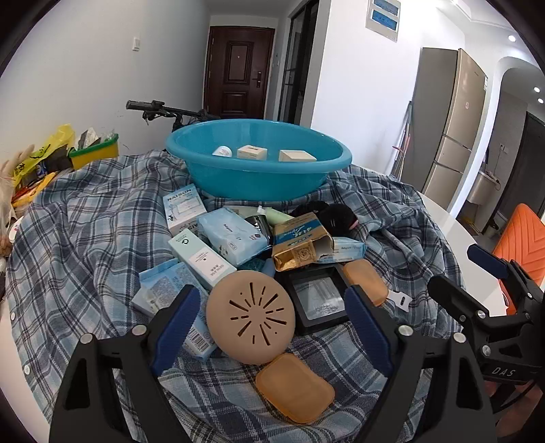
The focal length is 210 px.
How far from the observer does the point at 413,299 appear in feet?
0.701

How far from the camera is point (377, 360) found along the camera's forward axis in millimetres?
62

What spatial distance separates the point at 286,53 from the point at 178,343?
3.421 metres

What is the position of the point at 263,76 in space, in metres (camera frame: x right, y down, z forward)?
(-0.167, -2.914, 3.195)

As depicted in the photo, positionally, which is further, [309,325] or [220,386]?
[309,325]

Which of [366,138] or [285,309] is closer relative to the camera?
[285,309]

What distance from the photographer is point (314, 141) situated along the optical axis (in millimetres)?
449

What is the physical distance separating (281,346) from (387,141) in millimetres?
2030

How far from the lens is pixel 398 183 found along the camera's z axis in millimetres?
518

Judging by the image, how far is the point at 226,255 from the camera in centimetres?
20.3

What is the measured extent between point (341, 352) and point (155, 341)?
16.6 centimetres

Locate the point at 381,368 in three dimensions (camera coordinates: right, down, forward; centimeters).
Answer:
(4.0, 5.1, 5.7)

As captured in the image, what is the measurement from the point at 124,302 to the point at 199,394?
11.3cm

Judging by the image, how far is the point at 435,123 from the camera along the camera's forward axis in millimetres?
1146

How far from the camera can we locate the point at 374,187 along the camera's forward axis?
16.31 inches

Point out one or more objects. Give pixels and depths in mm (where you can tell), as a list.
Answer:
- tan round disc [250, 315]: 156 mm
- orange soap case [295, 387]: 124 mm
- plaid cloth [85, 239]

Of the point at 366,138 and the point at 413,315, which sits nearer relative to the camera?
the point at 413,315

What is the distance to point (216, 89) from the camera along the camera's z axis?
3.243m
